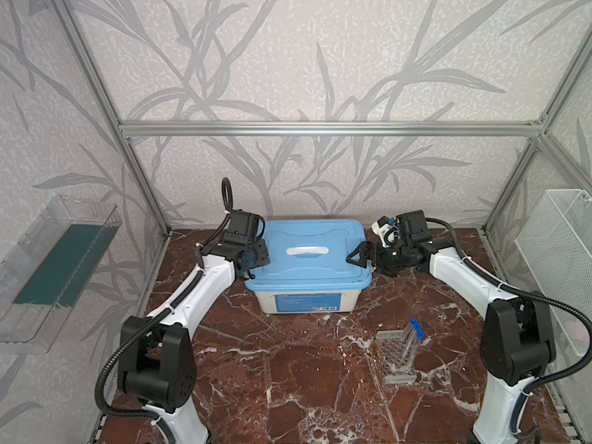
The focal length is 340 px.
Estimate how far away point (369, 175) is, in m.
1.124
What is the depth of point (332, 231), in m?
0.981
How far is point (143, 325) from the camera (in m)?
0.461
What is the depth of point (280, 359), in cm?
92.7
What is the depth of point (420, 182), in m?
1.142
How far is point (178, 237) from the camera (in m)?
1.218
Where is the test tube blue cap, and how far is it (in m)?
(417, 327), 0.804 m
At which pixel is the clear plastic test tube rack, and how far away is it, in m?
(398, 351), 0.911 m
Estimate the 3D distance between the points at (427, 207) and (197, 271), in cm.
92.3
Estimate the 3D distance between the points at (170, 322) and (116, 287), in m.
0.622
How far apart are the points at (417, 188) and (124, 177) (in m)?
0.940
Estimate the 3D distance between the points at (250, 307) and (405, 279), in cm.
49.6
